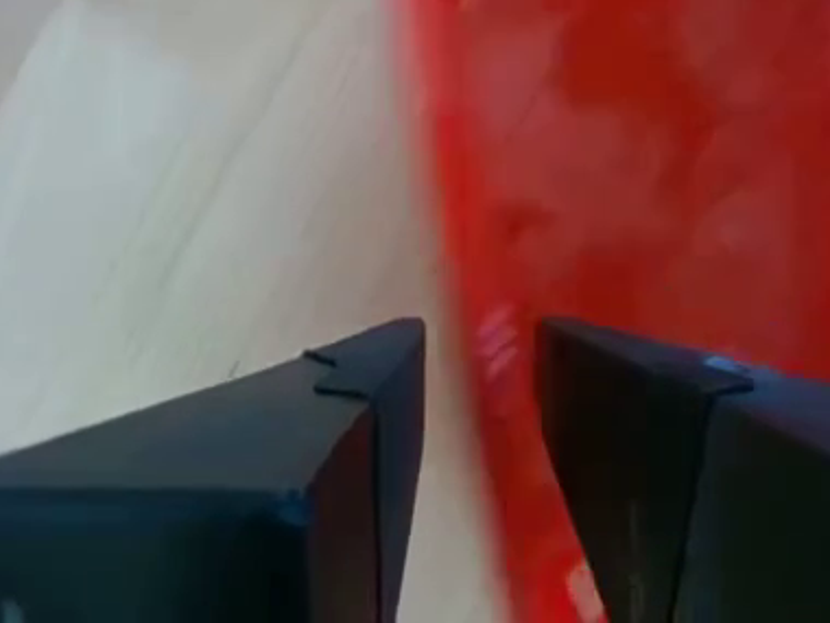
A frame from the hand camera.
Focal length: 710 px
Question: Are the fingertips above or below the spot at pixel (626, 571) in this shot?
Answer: Above

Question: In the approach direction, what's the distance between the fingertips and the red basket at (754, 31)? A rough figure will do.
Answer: 0.06 meters

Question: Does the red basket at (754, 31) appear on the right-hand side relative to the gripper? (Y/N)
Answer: Y

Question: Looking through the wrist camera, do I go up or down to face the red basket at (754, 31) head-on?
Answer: Up

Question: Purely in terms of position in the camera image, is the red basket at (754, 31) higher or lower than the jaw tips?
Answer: Higher

